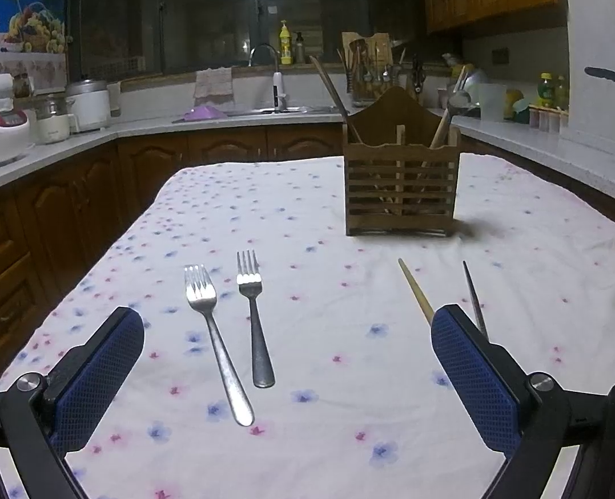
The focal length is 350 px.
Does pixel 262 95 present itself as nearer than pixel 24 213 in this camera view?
No

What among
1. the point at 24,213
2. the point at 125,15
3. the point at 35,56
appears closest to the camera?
the point at 24,213

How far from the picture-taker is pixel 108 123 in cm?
159.9

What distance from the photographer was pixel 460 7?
51.81 inches

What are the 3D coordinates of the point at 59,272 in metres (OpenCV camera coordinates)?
(-0.855, 0.105, 1.009)

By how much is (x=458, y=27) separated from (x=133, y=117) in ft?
6.359

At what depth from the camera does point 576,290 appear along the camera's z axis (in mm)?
291

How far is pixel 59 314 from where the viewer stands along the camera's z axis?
279mm

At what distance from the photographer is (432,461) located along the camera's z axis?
0.166 meters

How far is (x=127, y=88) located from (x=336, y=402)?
218.8 cm

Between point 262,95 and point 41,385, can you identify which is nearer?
point 41,385

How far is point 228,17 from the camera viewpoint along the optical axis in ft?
5.823

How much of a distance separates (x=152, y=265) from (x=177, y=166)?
122.1 centimetres

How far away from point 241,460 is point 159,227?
0.379 metres

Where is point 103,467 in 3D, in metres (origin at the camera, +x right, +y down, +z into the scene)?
(-0.114, 0.133, 0.152)

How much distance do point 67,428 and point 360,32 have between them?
2.251 metres

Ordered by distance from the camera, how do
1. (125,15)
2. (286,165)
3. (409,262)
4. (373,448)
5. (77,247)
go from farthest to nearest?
(125,15), (77,247), (286,165), (409,262), (373,448)

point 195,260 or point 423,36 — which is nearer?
point 195,260

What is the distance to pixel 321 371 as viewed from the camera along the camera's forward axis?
24.0cm

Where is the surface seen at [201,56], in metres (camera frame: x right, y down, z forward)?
(-0.643, -1.179, 1.862)

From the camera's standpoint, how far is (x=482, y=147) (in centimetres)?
97.8

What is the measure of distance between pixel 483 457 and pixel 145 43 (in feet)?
8.008

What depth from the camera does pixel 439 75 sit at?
1.801 m
